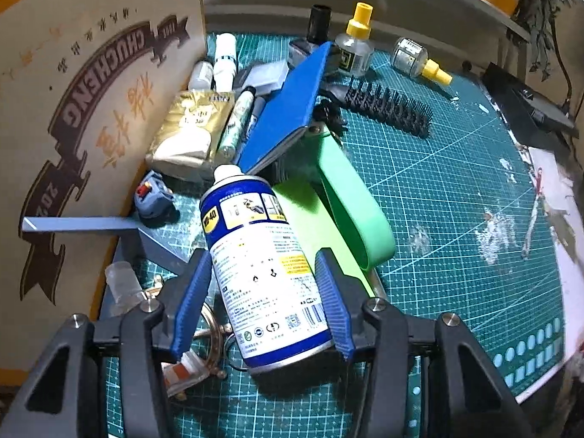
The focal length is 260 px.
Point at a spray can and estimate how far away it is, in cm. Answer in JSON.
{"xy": [265, 265], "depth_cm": 10.6}
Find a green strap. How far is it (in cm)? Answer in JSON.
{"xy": [354, 202], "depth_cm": 12.8}
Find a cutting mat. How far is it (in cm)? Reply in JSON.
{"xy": [455, 210], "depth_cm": 17.6}
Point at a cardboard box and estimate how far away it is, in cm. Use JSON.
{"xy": [54, 109], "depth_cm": 8.2}
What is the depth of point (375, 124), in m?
0.22
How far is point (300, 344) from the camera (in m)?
0.09
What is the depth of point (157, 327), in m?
0.07
